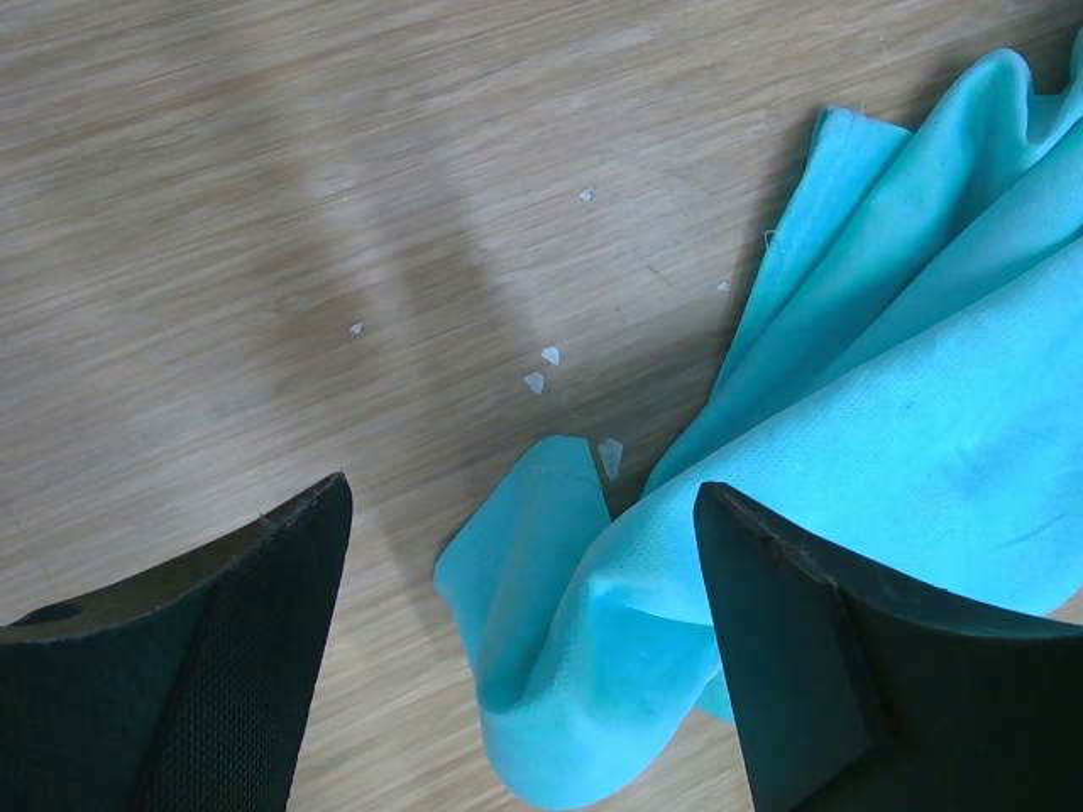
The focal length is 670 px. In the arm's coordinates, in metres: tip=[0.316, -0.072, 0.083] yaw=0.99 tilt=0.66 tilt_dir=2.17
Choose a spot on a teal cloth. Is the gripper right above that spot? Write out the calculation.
Teal cloth: at (897, 405)
Where the gripper would land: (467, 408)
Offset right in the image ≈ 0.113 m
Offset up in the image ≈ 0.008 m
Image right, in the arm's axes = (cos(yaw), sin(yaw)) = (cos(0.99), sin(0.99)) = (0.549, 0.836)
Image up, in the arm's axes = (-sin(yaw), cos(yaw)) = (-0.836, 0.549)
Move = offset right × image right + offset up × image up = 0.113 × (0.549, 0.836) + 0.008 × (-0.836, 0.549) = (0.055, 0.099) m
New position = tip + move = (0.316, -0.072) + (0.055, 0.099) = (0.371, 0.027) m
Distance to move = √(0.055² + 0.099²) = 0.113 m
Lined up (within 0.02 m)? 0.113 ≥ 0.02, so no
